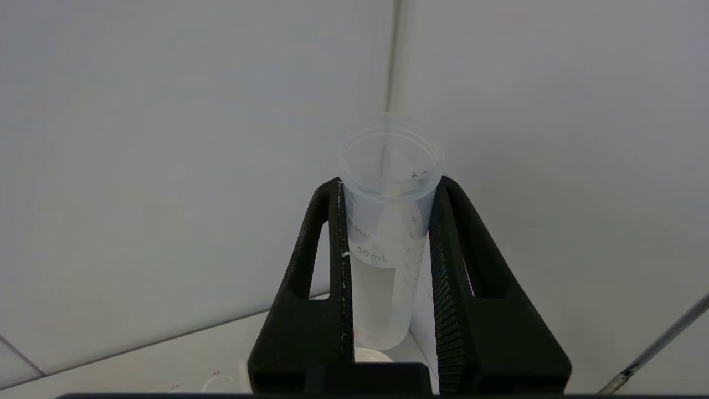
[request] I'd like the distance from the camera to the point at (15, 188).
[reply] About 273 millimetres
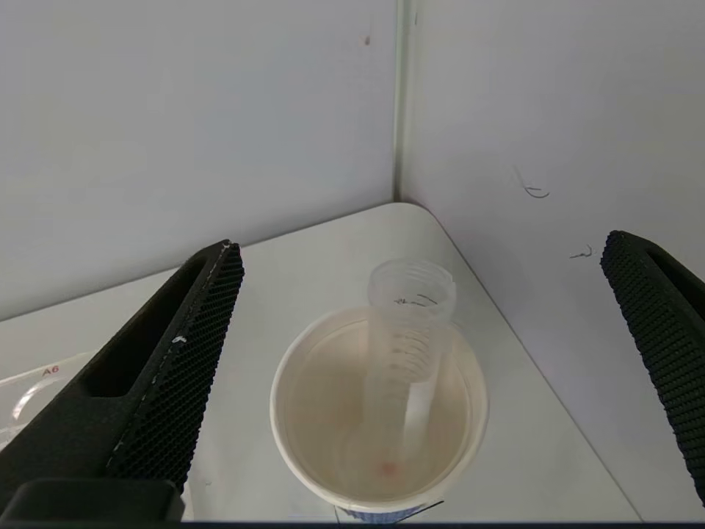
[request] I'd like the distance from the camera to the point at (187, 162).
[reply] About 285 millimetres
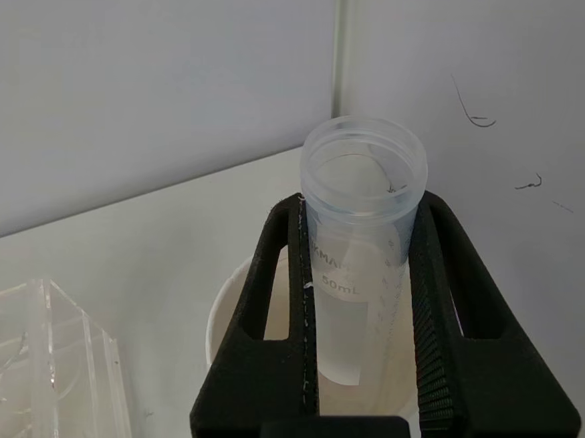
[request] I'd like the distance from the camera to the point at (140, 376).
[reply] About 233 millimetres
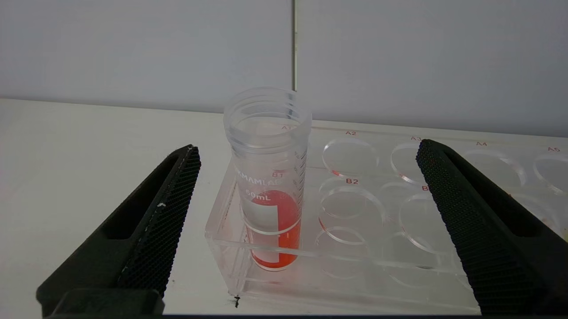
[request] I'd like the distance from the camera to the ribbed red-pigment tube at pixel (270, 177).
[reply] About 104 millimetres
